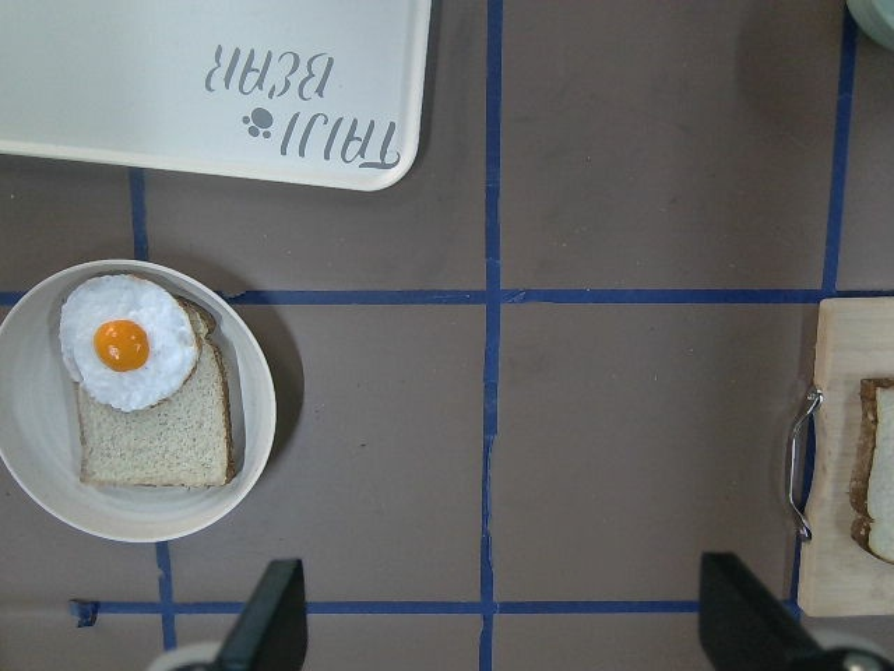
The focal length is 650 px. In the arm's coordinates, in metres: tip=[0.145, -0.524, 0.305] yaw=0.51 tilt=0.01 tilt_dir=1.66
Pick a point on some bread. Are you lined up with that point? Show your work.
Bread: at (873, 469)
Spot straight below the gripper: (465, 373)
Offset right in the picture ≈ 0.280 m
Offset up in the picture ≈ -0.069 m
Picture right, in the arm's axes = (cos(yaw), sin(yaw)) = (cos(0.51), sin(0.51)) = (0.873, 0.488)
Picture up, in the arm's axes = (-sin(yaw), cos(yaw)) = (-0.488, 0.873)
Move = offset right · picture right + offset up · picture up = 0.280 · (0.873, 0.488) + (-0.069) · (-0.488, 0.873) = (0.278, 0.076) m
New position = tip + move = (0.145, -0.524) + (0.278, 0.076) = (0.423, -0.448) m
Length of the move = √(0.278² + 0.076²) = 0.288 m
Lined up (within 0.02 m)? 0.288 ≥ 0.02, so no
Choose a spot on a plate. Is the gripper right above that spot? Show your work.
Plate: at (38, 413)
Spot straight below the gripper: (465, 373)
Offset right in the picture ≈ -0.306 m
Offset up in the picture ≈ -0.023 m
Picture right, in the arm's axes = (cos(yaw), sin(yaw)) = (cos(0.51), sin(0.51)) = (0.873, 0.488)
Picture up, in the arm's axes = (-sin(yaw), cos(yaw)) = (-0.488, 0.873)
Move = offset right · picture right + offset up · picture up = -0.306 · (0.873, 0.488) + (-0.023) · (-0.488, 0.873) = (-0.256, -0.169) m
New position = tip + move = (0.145, -0.524) + (-0.256, -0.169) = (-0.111, -0.693) m
Length of the move = √((-0.256)² + (-0.169)²) = 0.307 m
Lined up (within 0.02 m)? 0.307 ≥ 0.02, so no
